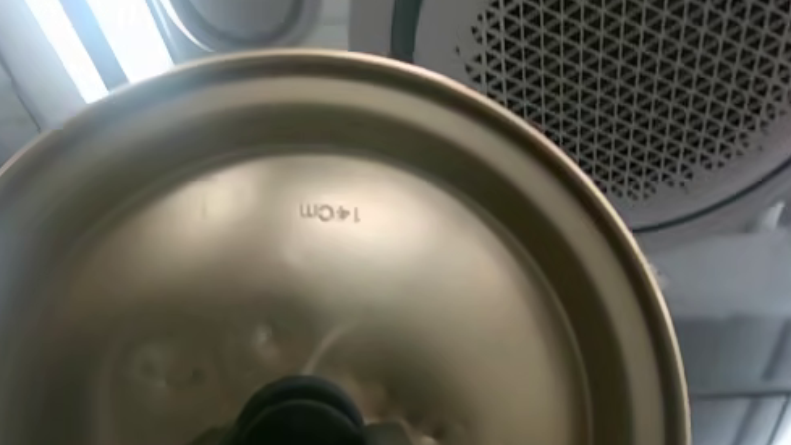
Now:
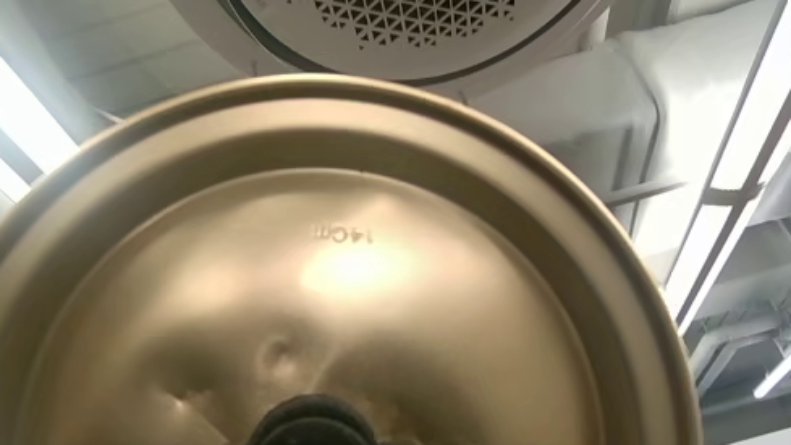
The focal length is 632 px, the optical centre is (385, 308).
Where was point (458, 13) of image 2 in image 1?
[632, 176]
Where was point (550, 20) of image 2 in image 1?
[727, 198]
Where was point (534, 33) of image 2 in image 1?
[708, 208]
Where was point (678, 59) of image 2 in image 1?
out of view
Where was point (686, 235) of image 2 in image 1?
out of view
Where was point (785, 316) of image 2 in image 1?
out of view
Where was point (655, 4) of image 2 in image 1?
out of view
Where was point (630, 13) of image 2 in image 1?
out of view
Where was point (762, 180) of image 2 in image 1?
out of view
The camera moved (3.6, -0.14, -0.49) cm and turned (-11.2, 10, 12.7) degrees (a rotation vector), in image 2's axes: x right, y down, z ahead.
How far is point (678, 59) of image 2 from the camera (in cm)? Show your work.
Same point in image 1: out of view, so can't triangulate
Estimated depth ≈ 185.4 cm
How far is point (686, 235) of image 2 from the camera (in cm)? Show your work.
Same point in image 1: out of view, so can't triangulate
Estimated depth ≈ 223.1 cm
